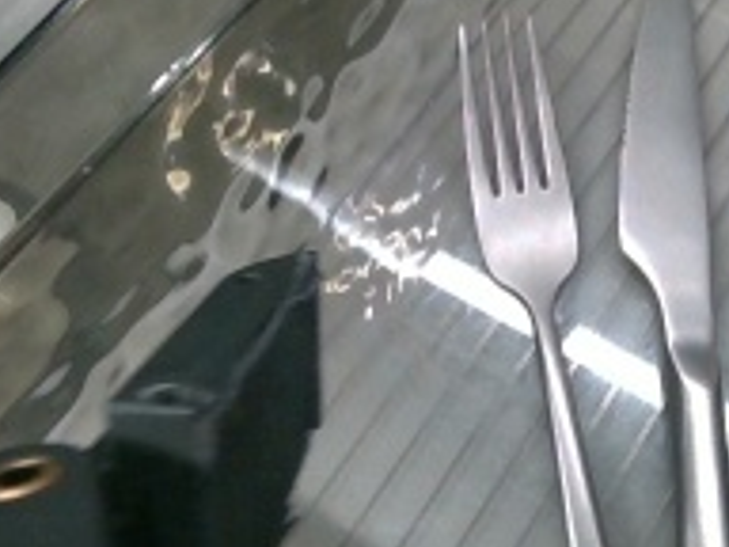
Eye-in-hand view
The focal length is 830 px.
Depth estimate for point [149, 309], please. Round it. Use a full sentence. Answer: The range from the camera to point [149, 309] is 16 cm.
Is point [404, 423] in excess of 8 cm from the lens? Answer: yes
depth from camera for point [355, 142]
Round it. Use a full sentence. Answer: Point [355, 142] is at a depth of 19 cm.
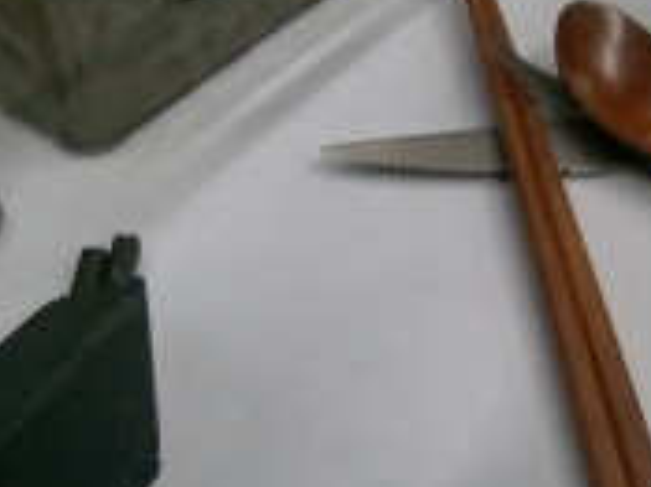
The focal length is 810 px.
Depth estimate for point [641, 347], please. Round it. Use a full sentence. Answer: The range from the camera to point [641, 347] is 19 cm.
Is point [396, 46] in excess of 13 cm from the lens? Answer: yes
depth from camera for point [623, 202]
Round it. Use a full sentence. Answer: Point [623, 202] is at a depth of 23 cm.
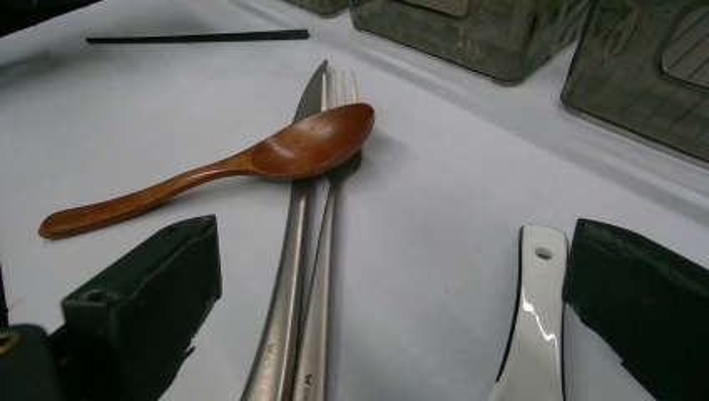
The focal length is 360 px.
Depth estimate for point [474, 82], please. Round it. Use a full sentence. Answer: The range from the camera to point [474, 82] is 22 cm.
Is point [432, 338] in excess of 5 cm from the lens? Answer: yes
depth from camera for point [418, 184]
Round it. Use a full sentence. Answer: Point [418, 184] is at a depth of 17 cm.
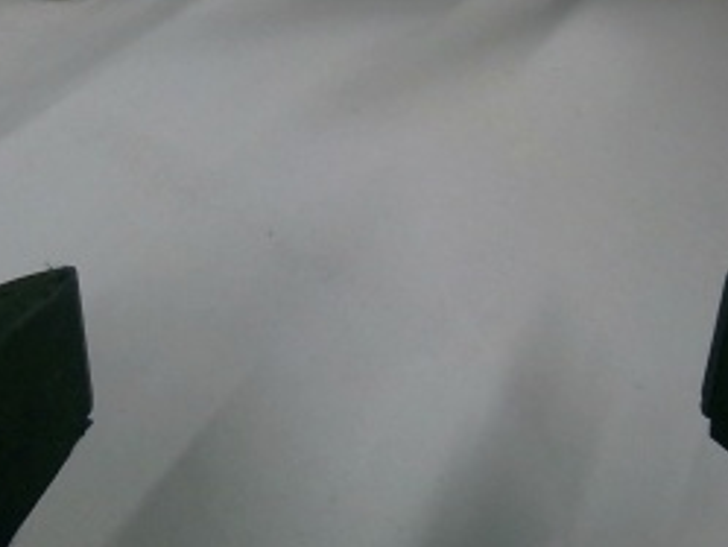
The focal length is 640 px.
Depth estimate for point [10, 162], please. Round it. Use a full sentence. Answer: The range from the camera to point [10, 162] is 15 cm.
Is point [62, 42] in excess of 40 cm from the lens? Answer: no
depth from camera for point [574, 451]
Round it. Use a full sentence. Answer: Point [574, 451] is at a depth of 13 cm.
